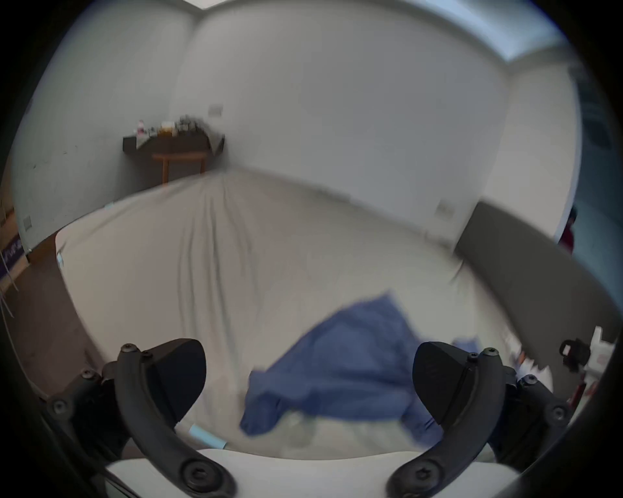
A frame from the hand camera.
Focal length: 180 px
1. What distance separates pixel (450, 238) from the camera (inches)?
51.9
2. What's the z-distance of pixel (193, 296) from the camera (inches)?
12.8
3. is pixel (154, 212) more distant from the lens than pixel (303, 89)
No
